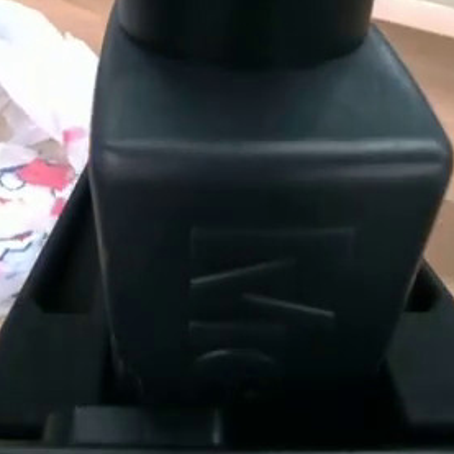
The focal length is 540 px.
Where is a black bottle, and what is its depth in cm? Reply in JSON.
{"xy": [269, 138], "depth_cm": 5.4}
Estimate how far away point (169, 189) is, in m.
0.053
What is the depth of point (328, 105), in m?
0.058
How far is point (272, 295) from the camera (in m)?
0.061
